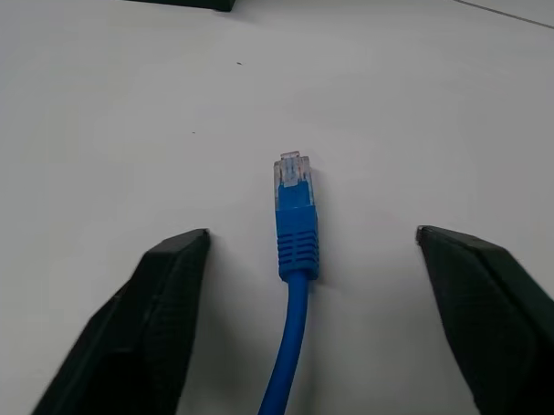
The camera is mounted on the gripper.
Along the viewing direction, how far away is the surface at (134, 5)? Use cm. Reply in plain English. Approximately 17.7cm.
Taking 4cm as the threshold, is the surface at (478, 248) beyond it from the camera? yes
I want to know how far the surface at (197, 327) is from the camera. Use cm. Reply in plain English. It's about 9.0cm away.
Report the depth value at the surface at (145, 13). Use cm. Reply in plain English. Roughly 17.4cm from the viewpoint.
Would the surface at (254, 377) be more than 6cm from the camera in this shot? yes
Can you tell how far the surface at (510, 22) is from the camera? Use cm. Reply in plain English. 17.3cm, roughly.
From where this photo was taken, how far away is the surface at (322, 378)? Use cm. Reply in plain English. Close to 8.4cm.
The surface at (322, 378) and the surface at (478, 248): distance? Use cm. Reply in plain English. About 4.6cm.
